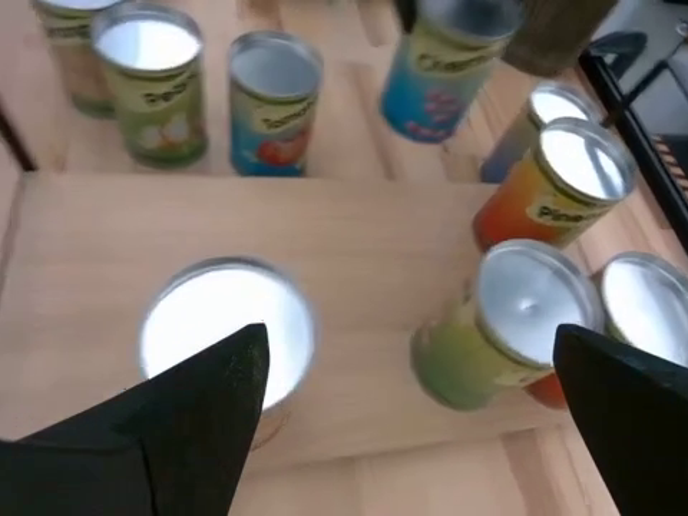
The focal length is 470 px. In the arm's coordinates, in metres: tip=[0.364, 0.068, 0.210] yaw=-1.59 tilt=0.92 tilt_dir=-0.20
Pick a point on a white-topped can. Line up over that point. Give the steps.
White-topped can: at (199, 313)
Spot straight below the gripper: (318, 456)
Offset right in the picture: about -0.063 m
Offset up in the picture: about 0.039 m
Picture right, in the arm's axes = (cos(yaw), sin(yaw)) = (cos(-1.59), sin(-1.59)) = (-0.019, -1.000)
Picture up, in the arm's axes = (-sin(yaw), cos(yaw)) = (1.000, -0.019)
Move = offset right * picture right + offset up * picture up = -0.063 * (-0.019, -1.000) + 0.039 * (1.000, -0.019) = (0.040, 0.062) m
Target = tip + move = (0.364, 0.068) + (0.040, 0.062) = (0.404, 0.130) m
Distance to move = sqrt(0.040^2 + 0.062^2) = 0.074 m
Lined up before moving (within 0.02 m)? 0.074 >= 0.02, so no
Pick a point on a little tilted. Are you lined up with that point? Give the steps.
Little tilted: at (443, 72)
Spot straight below the gripper: (318, 456)
Offset right in the picture: about 0.055 m
Offset up in the picture: about 0.221 m
Picture right, in the arm's axes = (cos(yaw), sin(yaw)) = (cos(-1.59), sin(-1.59)) = (-0.019, -1.000)
Picture up, in the arm's axes = (-sin(yaw), cos(yaw)) = (1.000, -0.019)
Move = offset right * picture right + offset up * picture up = 0.055 * (-0.019, -1.000) + 0.221 * (1.000, -0.019) = (0.220, -0.059) m
Target = tip + move = (0.364, 0.068) + (0.220, -0.059) = (0.584, 0.009) m
Distance to move = sqrt(0.220^2 + (-0.059)^2) = 0.228 m
Lined up (within 0.02 m)? 0.228 >= 0.02, so no
